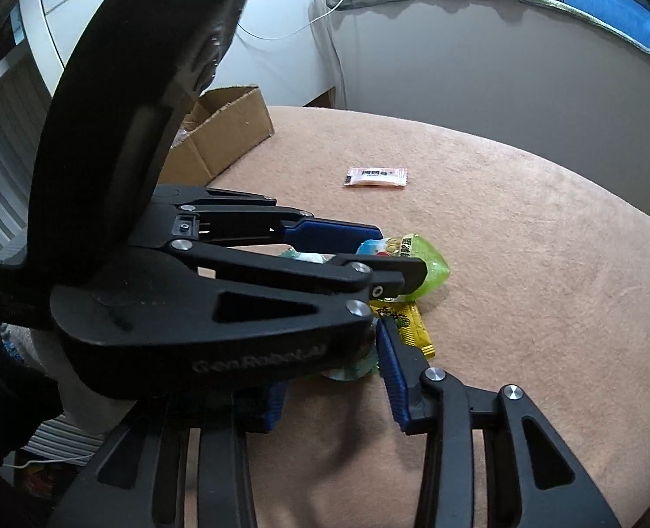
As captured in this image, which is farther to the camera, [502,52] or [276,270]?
[502,52]

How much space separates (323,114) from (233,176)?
0.138 metres

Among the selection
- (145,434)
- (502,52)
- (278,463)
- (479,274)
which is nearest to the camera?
(145,434)

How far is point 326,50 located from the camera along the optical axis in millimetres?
584

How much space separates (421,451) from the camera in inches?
3.87

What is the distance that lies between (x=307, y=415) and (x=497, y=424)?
0.301 feet

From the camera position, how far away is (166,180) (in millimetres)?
220

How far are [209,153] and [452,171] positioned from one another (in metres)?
0.234

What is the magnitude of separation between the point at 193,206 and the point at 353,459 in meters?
0.140

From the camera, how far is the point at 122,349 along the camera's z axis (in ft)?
0.128

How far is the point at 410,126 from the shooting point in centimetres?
24.5

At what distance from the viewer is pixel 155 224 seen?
0.262 feet

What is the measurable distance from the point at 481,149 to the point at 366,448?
252 mm

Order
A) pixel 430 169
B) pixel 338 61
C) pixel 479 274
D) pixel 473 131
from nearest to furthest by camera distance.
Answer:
1. pixel 479 274
2. pixel 430 169
3. pixel 473 131
4. pixel 338 61

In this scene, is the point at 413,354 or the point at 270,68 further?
the point at 270,68

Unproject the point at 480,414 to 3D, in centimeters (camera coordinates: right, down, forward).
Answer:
(4.6, 4.5, 6.1)

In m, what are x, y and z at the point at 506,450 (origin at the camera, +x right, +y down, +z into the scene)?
(0.047, 0.050, 0.046)

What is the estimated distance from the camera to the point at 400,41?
1.549 feet

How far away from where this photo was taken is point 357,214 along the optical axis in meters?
0.191

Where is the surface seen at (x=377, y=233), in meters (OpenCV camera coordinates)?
(0.030, -0.017, 0.153)

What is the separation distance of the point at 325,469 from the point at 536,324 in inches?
5.38

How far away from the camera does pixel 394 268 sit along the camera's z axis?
0.380ft

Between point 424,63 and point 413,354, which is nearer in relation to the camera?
point 413,354
